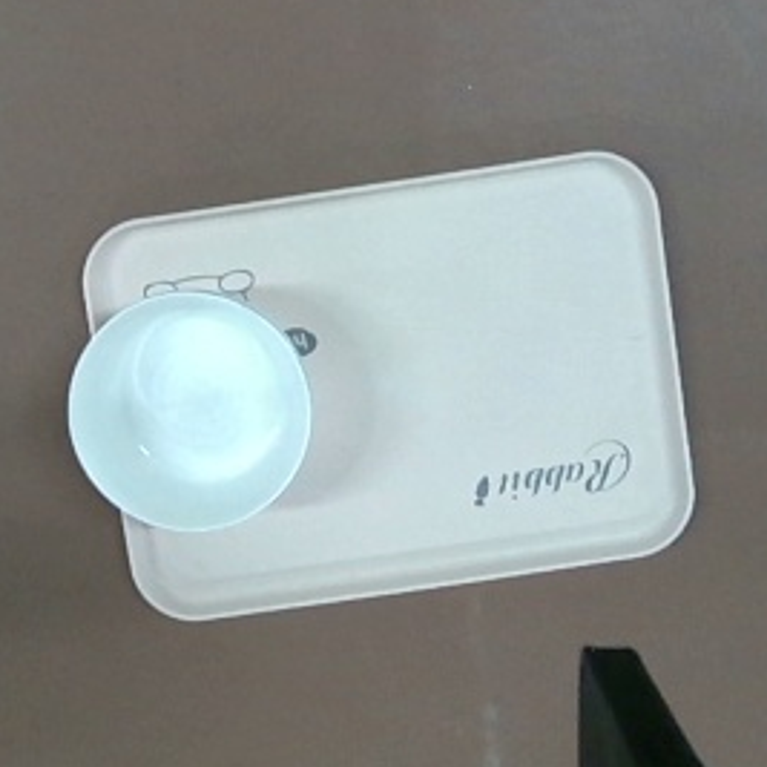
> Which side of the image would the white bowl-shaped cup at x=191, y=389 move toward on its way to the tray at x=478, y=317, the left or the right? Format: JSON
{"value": "right"}
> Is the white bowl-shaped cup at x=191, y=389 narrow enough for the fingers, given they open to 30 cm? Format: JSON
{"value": true}
